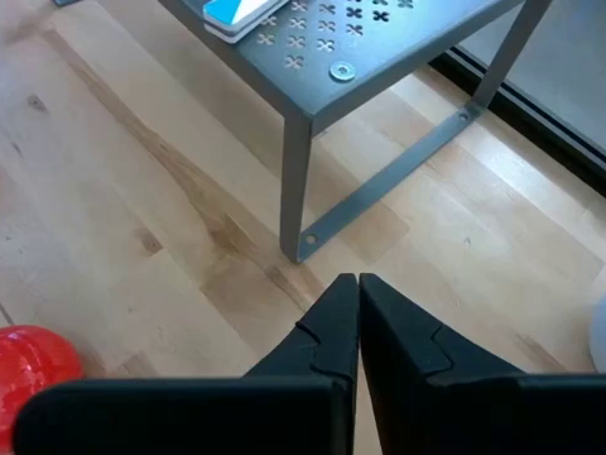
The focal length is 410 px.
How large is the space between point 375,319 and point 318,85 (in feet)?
0.31

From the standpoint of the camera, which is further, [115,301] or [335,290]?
[115,301]

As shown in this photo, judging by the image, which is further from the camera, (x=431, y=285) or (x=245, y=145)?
(x=245, y=145)

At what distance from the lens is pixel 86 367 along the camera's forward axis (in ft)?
0.74

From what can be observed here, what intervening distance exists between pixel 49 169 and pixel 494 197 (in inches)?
12.24

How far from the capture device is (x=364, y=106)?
13.03 inches

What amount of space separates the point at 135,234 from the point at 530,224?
0.27m

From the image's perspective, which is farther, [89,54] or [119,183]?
[89,54]

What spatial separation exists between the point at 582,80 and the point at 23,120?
2016 millimetres

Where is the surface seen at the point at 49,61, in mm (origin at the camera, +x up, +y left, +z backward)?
(129, 196, -327)

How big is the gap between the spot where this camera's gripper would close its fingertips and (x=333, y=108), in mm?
73

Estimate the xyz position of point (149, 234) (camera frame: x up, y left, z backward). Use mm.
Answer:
(-4, 96, -264)

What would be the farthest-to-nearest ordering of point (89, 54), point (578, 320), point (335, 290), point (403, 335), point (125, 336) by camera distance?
point (89, 54), point (578, 320), point (125, 336), point (335, 290), point (403, 335)

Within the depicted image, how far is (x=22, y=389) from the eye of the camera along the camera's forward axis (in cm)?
18.3

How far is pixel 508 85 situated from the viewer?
13.01 inches

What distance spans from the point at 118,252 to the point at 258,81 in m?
0.16

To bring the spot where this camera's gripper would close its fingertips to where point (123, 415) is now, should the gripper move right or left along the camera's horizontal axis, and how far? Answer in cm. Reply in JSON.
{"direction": "left", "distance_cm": 3.2}

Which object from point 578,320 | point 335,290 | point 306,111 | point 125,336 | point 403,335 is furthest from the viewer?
point 578,320

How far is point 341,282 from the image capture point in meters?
0.10

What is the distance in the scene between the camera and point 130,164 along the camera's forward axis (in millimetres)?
287

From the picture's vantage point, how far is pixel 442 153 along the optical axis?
0.31m

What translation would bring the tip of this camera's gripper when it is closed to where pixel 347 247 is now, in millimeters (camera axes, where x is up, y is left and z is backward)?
(5, -13, -161)

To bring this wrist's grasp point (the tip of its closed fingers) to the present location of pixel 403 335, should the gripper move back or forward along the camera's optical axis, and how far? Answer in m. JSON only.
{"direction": "back", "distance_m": 0.038}

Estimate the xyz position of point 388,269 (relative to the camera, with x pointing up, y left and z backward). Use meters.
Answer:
(-0.027, -0.055, -0.264)

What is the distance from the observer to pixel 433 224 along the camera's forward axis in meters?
0.28

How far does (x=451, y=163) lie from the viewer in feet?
1.01

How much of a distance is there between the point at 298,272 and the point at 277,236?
2.8 cm
